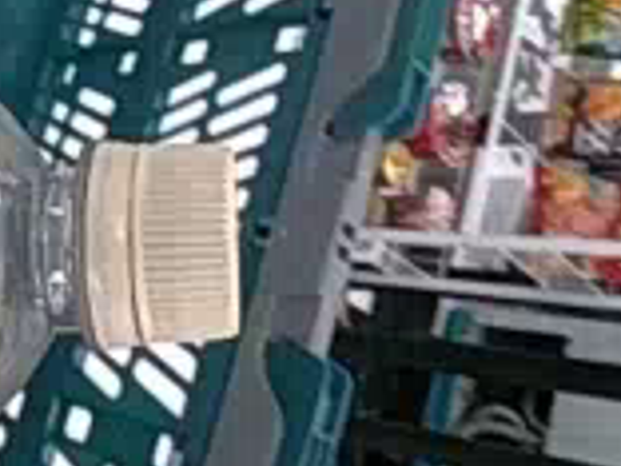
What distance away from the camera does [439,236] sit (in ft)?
4.05

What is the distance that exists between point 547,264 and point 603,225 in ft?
0.32

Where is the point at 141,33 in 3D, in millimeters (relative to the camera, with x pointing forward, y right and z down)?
(416, -83, -97)

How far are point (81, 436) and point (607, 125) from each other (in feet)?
3.88

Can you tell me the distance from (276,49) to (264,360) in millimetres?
137

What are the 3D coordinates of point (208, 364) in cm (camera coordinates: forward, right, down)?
(31.0, -3.7, 4.7)

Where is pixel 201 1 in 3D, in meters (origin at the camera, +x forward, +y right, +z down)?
(0.400, -0.052, -0.107)

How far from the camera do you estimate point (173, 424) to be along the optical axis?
0.31 metres

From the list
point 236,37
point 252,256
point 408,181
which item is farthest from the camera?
point 408,181

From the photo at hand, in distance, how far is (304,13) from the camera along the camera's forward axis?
1.171ft

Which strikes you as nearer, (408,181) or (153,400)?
(153,400)

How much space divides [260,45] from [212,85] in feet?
0.09

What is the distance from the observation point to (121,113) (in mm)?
403

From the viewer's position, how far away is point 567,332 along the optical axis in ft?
7.01

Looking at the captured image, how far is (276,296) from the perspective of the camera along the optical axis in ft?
1.00

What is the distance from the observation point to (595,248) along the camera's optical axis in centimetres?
112.5

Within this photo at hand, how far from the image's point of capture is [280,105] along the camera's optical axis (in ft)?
1.11

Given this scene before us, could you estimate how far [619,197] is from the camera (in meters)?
1.35

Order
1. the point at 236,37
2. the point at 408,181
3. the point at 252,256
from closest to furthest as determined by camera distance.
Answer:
the point at 252,256
the point at 236,37
the point at 408,181

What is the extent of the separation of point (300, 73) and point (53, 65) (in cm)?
18.3

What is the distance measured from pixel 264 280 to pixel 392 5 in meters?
0.11
